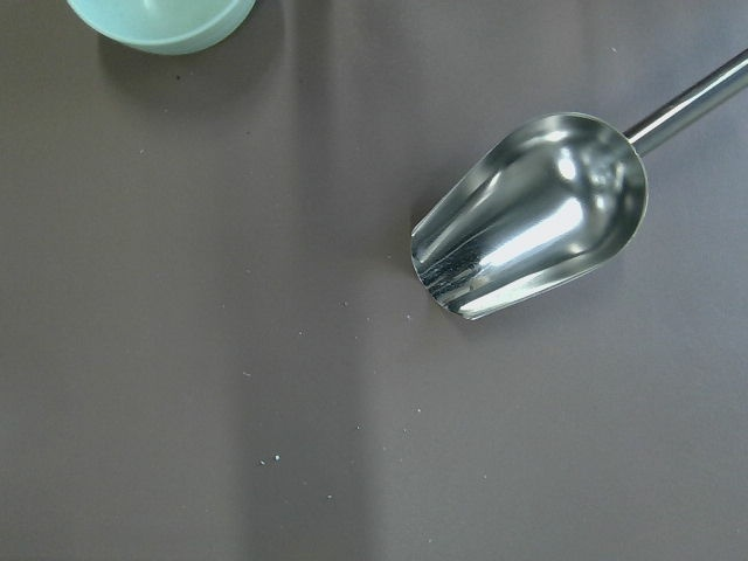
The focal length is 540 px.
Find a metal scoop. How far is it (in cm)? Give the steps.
Location: (532, 217)
Opposite edges: (559, 113), (621, 248)
Span in pixels = √((621 − 559)² + (248 − 113)²) = 149 px
Actual span ≈ 9.0 cm
Depth = focal length × actual span ÷ span in pixels = 540 × 9.0 ÷ 149 = 32.6 cm
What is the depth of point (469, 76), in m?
0.367
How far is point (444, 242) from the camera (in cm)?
34.8
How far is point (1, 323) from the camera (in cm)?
38.8
